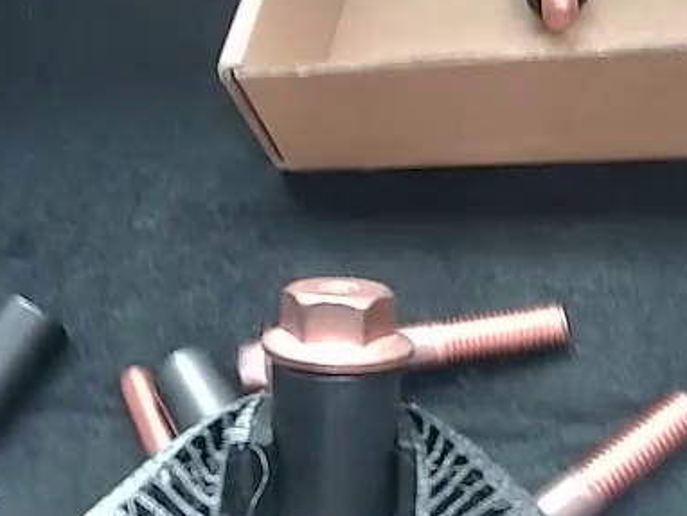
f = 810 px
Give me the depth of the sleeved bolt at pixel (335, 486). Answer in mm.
roughly 115 mm
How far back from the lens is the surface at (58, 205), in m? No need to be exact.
roughly 0.29 m
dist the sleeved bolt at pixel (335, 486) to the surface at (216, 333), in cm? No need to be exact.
roughly 12 cm
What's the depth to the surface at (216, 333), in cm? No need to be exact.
roughly 23 cm
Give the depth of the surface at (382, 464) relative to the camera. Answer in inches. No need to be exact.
roughly 5 in
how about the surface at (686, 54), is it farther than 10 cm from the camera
yes
